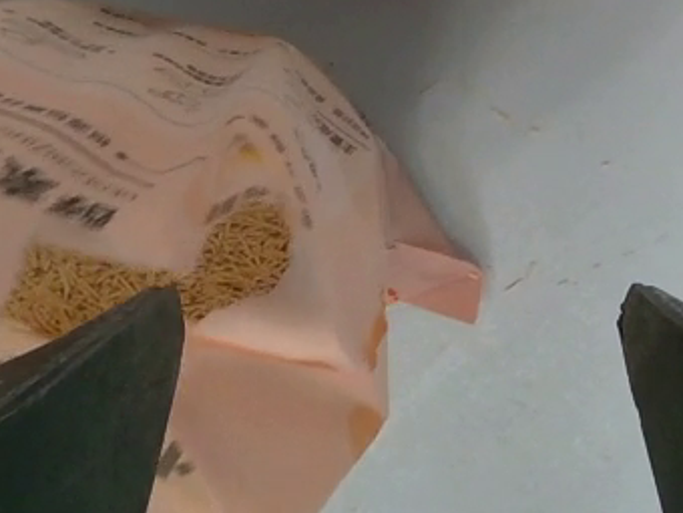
Prompt: Does point (107,399) fall at a range of less than 10 inches from the camera? Return a boolean.
Response: true

Prompt: Range to point (177,308)?
Response: 5.9 inches

Prompt: is point (129,278) closer than 9 inches to the camera
Return a boolean.
Response: true

Prompt: Is it point (107,483) or point (563,397) that's closer to the camera?
Response: point (107,483)

